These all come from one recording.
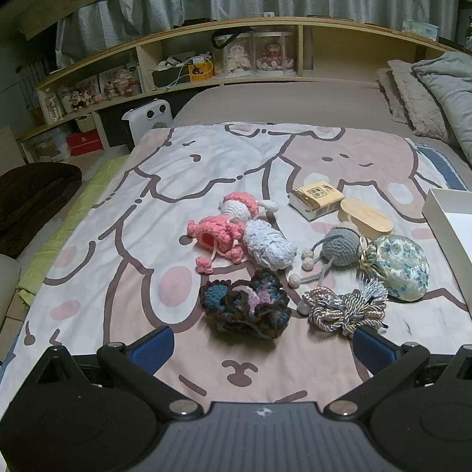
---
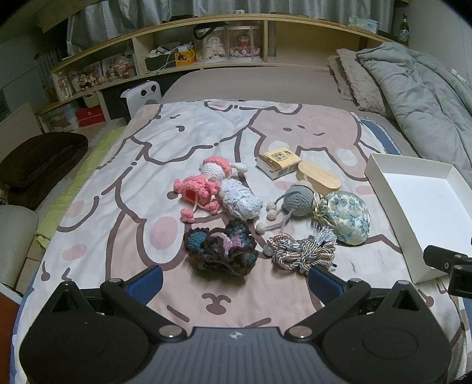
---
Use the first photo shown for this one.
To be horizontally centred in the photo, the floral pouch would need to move left.
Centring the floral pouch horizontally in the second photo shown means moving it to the left.
